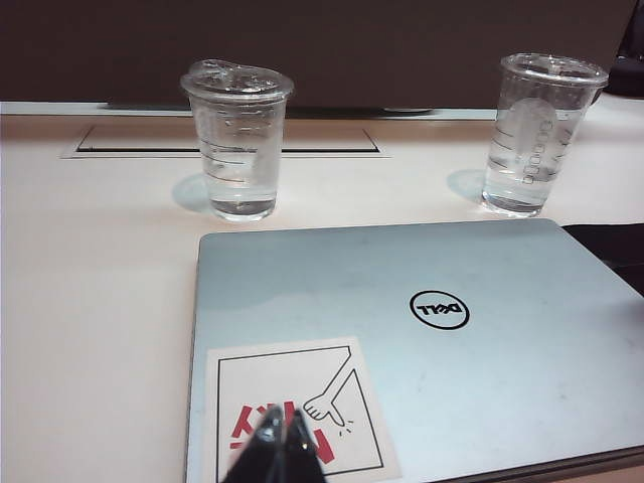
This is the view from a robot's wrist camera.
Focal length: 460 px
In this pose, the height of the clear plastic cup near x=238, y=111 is 12.7 cm.
